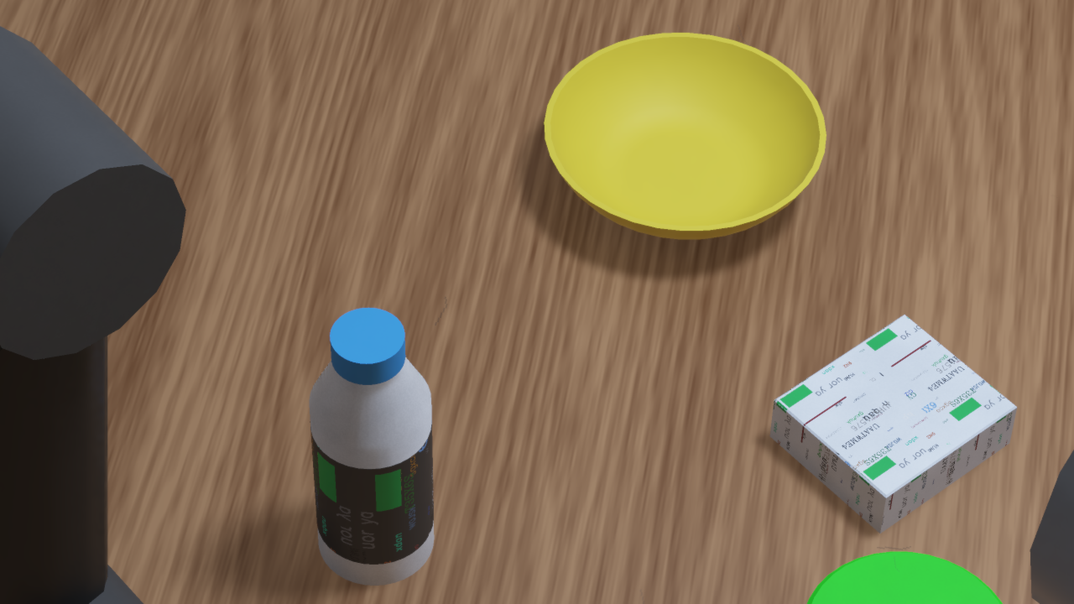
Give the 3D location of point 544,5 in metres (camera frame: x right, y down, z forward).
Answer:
(0.004, -0.152, 1.508)

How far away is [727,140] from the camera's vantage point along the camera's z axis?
143.9 cm

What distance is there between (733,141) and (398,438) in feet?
1.04

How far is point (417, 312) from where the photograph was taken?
1.37 meters

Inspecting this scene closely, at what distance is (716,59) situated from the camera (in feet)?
4.74

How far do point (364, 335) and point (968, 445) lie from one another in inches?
11.21

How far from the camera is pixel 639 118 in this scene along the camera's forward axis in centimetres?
144.5

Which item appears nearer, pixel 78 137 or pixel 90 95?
pixel 78 137

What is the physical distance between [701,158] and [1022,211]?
157 mm

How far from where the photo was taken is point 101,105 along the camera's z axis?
1.46 metres

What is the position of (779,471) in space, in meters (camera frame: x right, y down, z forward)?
(0.107, 0.075, 1.305)

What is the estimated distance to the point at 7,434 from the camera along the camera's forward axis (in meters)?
0.99

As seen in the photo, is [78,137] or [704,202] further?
[704,202]

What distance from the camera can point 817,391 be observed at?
1.30m

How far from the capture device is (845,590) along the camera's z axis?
44.14 inches

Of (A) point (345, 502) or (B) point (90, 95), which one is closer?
(A) point (345, 502)

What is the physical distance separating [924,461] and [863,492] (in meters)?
0.03
